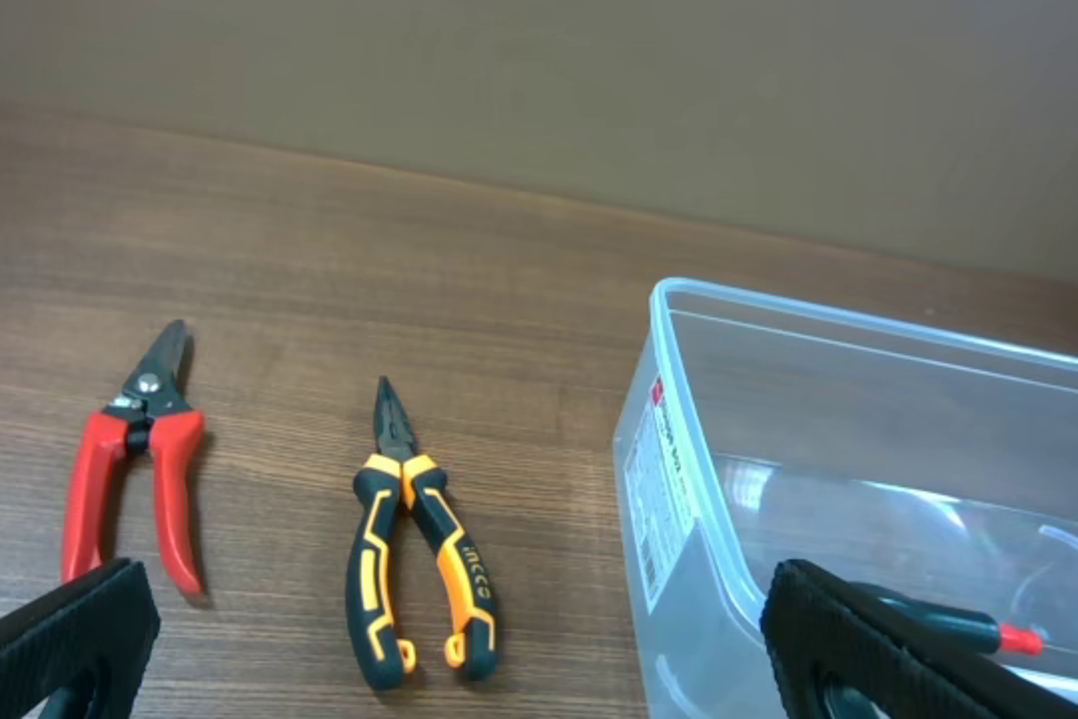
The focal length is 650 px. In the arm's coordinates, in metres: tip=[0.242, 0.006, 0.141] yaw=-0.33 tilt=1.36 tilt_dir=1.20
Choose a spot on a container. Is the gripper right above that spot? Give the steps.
Container: at (873, 446)
Going straight down, the gripper lands: below the image
Gap right in the image ≈ 0.248 m
Gap up in the image ≈ 0.192 m
Image right, in the arm's axes = (cos(yaw), sin(yaw)) = (cos(-0.33), sin(-0.33)) = (0.946, -0.324)
Image up, in the arm's axes = (-sin(yaw), cos(yaw)) = (0.324, 0.946)
Move = gap right × image right + gap up × image up = 0.248 × (0.946, -0.324) + 0.192 × (0.324, 0.946) = (0.297, 0.101) m
Goal = tip + move = (0.242, 0.006) + (0.297, 0.101) = (0.539, 0.107) m
Length of the move = √(0.297² + 0.101²) = 0.314 m
Lined up (within 0.02 m)? 0.314 ≥ 0.02, so no
